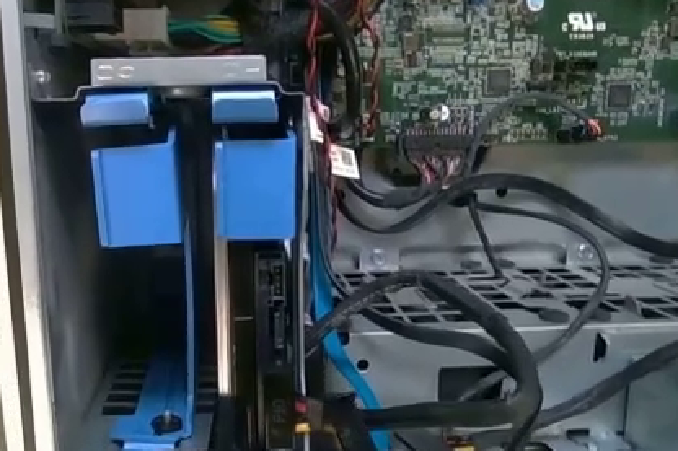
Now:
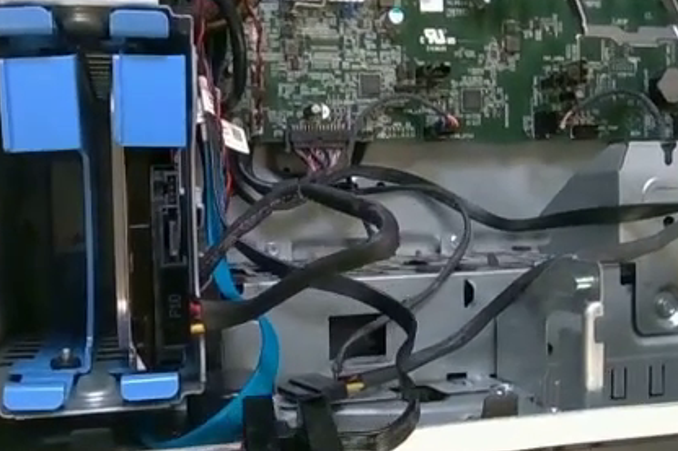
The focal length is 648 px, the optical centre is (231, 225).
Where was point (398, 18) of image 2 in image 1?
[538, 4]
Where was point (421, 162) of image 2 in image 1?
[552, 164]
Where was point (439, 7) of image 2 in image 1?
out of view
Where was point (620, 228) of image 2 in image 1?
out of view
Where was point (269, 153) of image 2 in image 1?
[379, 156]
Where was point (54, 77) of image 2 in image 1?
[152, 167]
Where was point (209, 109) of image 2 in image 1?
[317, 138]
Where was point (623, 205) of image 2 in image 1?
out of view
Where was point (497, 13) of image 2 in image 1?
out of view
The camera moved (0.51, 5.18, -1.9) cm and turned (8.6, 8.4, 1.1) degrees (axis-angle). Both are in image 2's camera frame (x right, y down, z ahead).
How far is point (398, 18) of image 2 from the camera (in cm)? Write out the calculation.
Same point in image 1: (538, 4)
Lens distortion: small
Corrected for the turn = (538, 4) rotated by (-8.6, -8.4, -1.1) degrees = (416, 113)
Shift in y = 113 - 18 = 95 px
Pixels from centre = 113 - 225 = -112 px
Depth = (focal length · move down - pixels from centre · move ahead) / shift = (648 · 5.18 - (-112) · (-1.9)) / 95 = (3356.64 - 212.8) / 95 = 3143.84 / 95 = 33.1 cm
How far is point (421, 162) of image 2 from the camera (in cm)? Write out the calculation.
Same point in image 1: (552, 164)
Lens distortion: small
Corrected for the turn = (552, 164) rotated by (-8.6, -8.4, -1.1) degrees = (440, 257)
Shift in y = 257 - 162 = 95 px
Pixels from centre = 257 - 225 = 32 px
Depth = (focal length · move down - pixels from centre · move ahead) / shift = (648 · 5.18 - 32 · (-1.9)) / 95 = (3356.64 - (-60.8)) / 95 = 3417.44 / 95 = 36.0 cm
